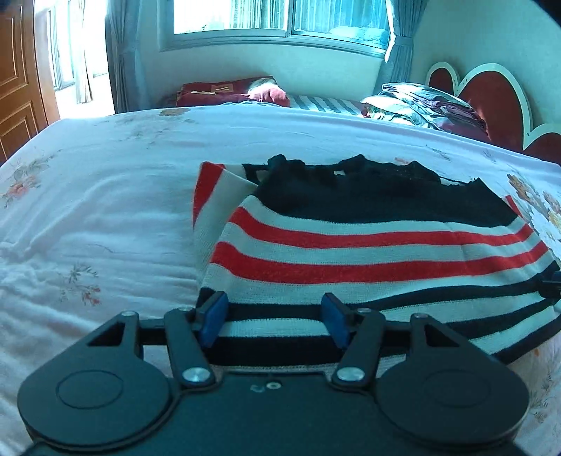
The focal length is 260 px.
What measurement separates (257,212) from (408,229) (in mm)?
145

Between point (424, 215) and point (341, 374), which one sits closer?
point (341, 374)

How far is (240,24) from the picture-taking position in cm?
141.9

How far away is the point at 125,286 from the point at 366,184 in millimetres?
276

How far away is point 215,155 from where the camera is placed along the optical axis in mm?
334

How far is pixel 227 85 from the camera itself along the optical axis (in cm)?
146.1

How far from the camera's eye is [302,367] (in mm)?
134

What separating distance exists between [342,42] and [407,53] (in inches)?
20.03

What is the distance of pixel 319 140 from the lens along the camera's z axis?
39.2cm

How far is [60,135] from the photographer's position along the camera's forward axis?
361 millimetres

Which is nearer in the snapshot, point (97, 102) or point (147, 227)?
point (147, 227)

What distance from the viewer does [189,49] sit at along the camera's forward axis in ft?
4.506

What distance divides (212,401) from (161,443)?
17 millimetres

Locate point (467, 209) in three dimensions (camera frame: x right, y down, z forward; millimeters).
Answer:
(255, -38, 275)

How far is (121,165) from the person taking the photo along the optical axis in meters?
0.300

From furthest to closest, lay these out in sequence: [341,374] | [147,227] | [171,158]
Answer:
[171,158]
[147,227]
[341,374]

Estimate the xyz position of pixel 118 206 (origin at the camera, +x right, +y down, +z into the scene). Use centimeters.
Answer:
(-16.8, -3.5, 24.5)

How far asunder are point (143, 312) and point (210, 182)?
0.136 meters

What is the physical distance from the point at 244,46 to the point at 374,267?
1847 mm

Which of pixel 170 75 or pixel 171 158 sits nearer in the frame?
pixel 171 158

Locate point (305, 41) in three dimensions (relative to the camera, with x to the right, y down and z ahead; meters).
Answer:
(0.218, -1.396, 1.457)

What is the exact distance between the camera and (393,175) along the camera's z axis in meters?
0.315

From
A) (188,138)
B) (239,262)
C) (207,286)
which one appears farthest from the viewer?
(188,138)
